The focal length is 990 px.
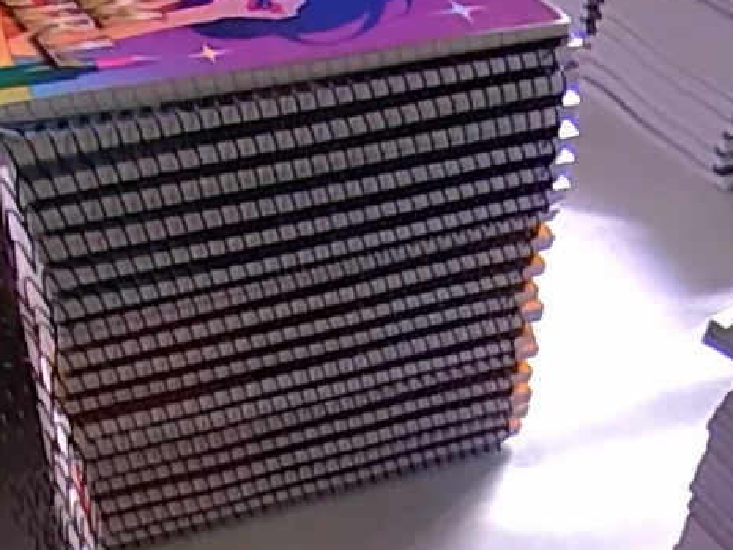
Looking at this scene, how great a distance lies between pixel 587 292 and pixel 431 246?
0.203 m

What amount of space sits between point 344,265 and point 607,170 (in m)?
0.461

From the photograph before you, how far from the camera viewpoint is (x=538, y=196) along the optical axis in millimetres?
384

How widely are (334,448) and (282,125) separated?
0.534 ft

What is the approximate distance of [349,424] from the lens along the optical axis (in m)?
0.419

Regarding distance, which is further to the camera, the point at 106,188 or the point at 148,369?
the point at 148,369

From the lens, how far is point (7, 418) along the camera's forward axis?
1.429m

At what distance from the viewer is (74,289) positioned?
321mm

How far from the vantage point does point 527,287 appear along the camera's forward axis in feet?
1.355

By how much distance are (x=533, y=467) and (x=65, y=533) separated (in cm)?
21.1

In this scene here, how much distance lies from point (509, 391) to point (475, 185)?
11.7 cm

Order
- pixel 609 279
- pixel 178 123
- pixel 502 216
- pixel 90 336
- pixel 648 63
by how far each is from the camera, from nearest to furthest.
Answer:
pixel 178 123, pixel 90 336, pixel 502 216, pixel 609 279, pixel 648 63

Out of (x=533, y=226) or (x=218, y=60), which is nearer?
(x=218, y=60)

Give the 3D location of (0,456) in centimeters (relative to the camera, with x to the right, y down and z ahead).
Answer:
(-52.8, 26.2, 139.4)

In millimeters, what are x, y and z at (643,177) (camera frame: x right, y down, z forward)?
(201, -71, 743)

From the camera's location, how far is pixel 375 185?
349 mm

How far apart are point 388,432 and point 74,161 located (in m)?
0.198

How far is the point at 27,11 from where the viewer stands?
0.327m

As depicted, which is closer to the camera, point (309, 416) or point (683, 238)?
point (309, 416)

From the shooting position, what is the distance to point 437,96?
33.9cm

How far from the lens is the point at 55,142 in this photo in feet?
0.939

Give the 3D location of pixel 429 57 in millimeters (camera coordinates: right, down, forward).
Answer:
(20, -72, 333)

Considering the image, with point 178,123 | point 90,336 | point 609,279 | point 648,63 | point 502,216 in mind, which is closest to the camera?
point 178,123
